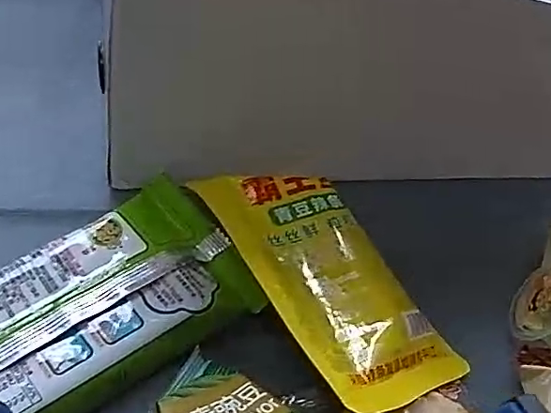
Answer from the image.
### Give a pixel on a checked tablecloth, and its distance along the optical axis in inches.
I'd need a view that shows the checked tablecloth, and this one doesn't.

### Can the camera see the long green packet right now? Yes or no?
yes

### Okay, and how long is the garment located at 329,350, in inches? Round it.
I can't tell, because I don't see any garment.

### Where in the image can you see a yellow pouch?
333,298

